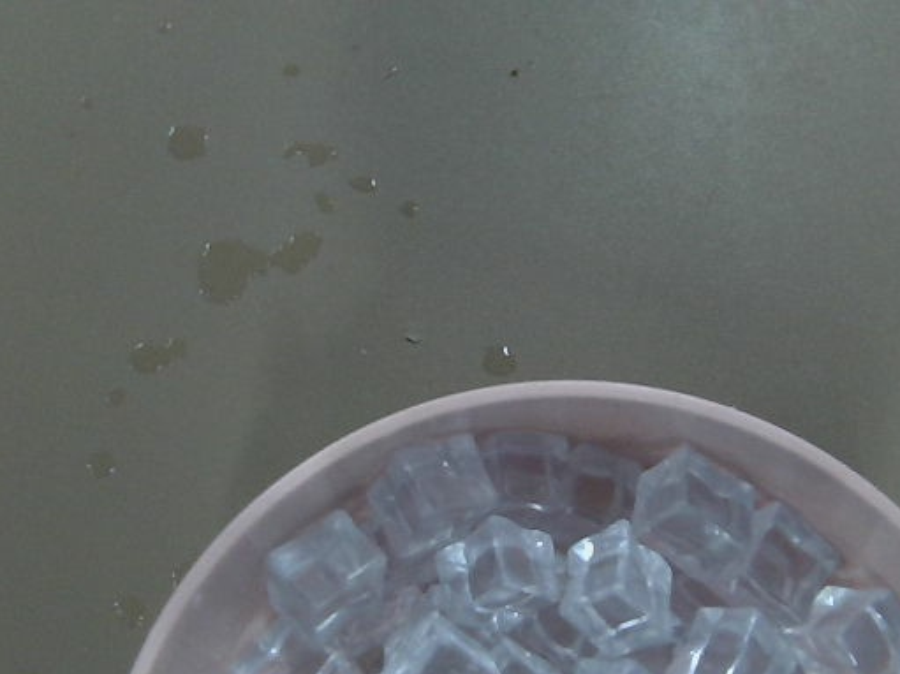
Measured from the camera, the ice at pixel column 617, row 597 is 8.0 in away.
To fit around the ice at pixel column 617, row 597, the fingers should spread 1.3 in.
